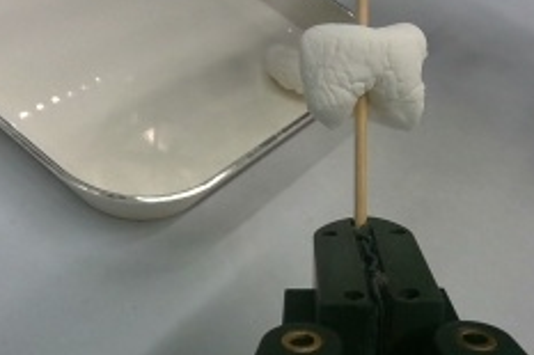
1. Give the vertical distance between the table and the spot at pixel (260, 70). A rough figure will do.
0 cm
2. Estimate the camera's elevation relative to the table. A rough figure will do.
13 cm
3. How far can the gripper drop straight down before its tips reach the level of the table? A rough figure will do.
4 cm
